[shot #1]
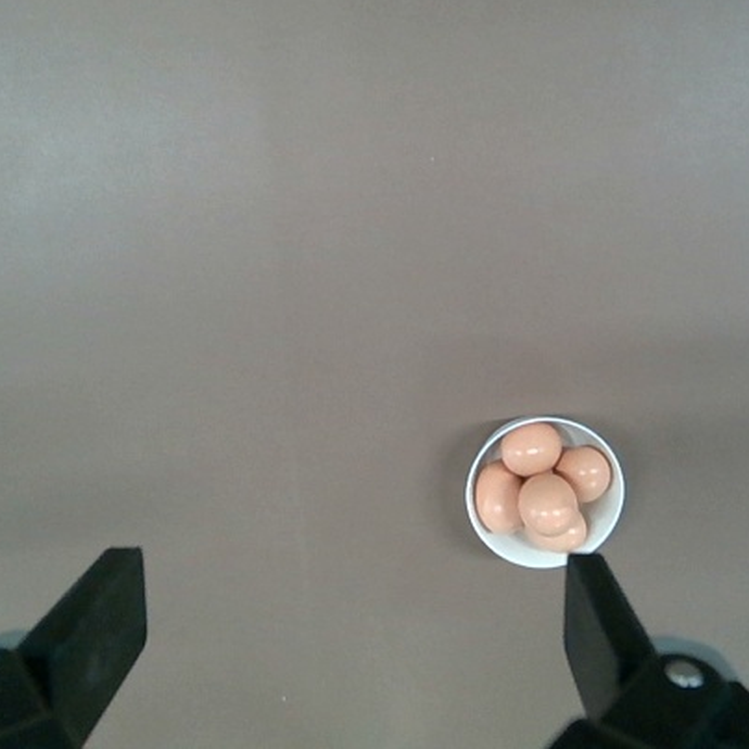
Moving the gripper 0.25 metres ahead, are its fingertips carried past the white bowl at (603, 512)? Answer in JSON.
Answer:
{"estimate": false}
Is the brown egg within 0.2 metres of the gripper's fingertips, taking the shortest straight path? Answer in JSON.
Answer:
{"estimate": false}
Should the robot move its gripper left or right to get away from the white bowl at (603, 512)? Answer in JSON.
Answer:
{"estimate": "left"}
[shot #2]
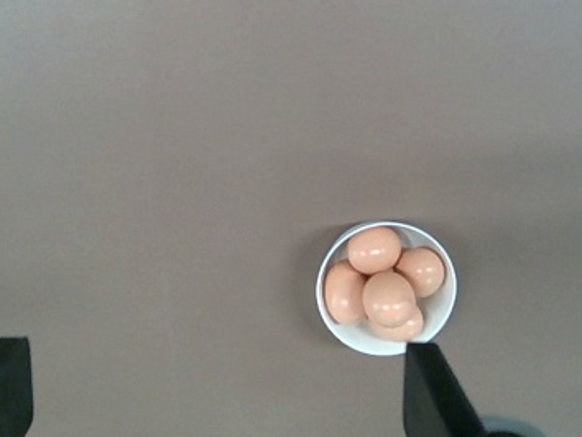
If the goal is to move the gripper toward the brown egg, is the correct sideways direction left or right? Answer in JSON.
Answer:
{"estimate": "right"}
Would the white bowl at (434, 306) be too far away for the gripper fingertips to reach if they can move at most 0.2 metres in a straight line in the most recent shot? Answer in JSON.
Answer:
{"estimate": true}
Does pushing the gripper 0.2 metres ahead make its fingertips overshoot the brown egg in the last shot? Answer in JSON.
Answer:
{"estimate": false}
